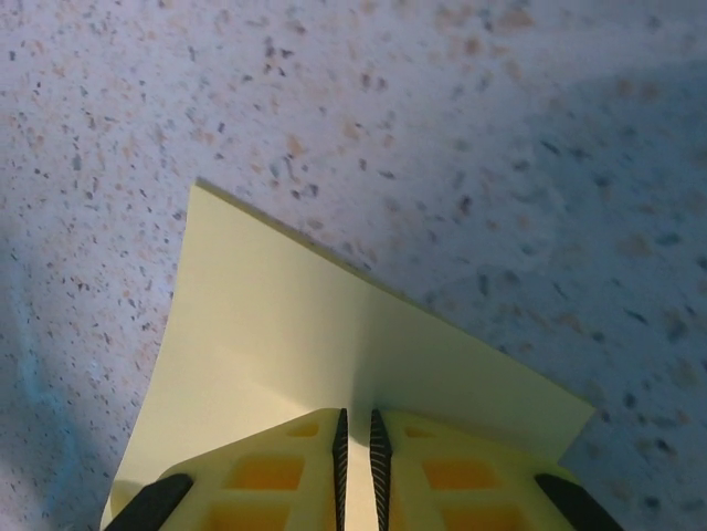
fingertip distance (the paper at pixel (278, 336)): 2.8 cm
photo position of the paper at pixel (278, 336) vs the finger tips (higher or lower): higher
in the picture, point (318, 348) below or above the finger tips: above
